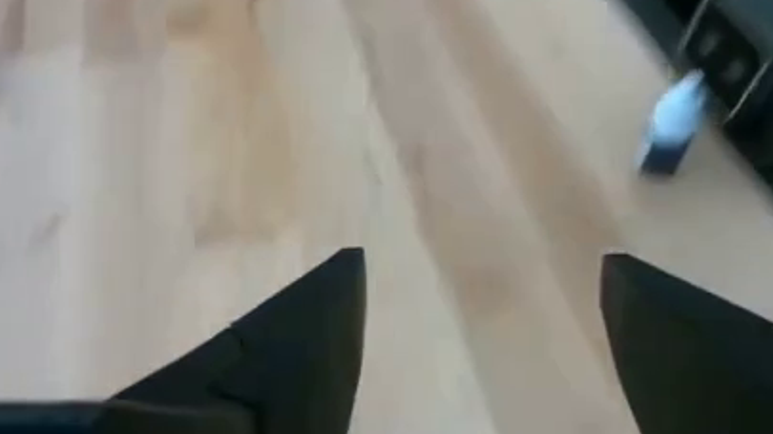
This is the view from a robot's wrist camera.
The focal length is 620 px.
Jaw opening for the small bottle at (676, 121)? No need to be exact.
around 2 cm
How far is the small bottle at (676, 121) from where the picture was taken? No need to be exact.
around 24 cm
